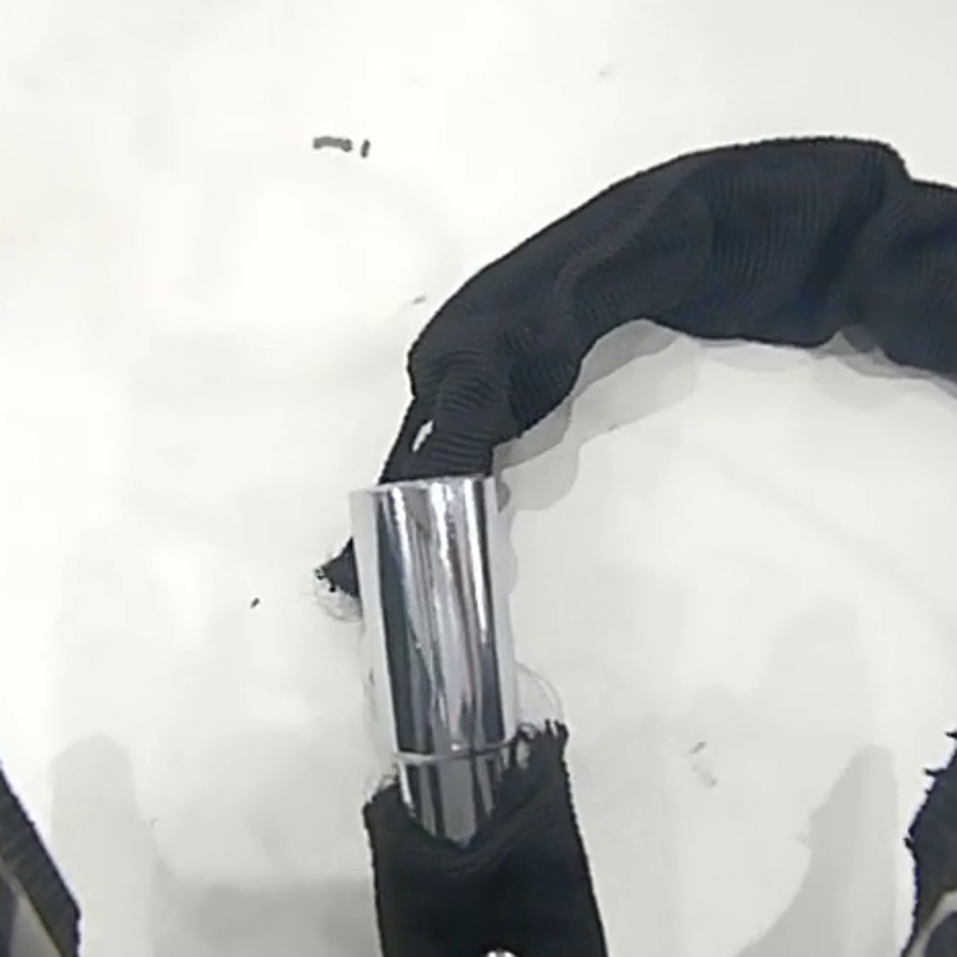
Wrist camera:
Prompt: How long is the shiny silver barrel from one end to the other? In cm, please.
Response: 4

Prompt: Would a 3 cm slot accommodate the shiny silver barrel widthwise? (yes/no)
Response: yes

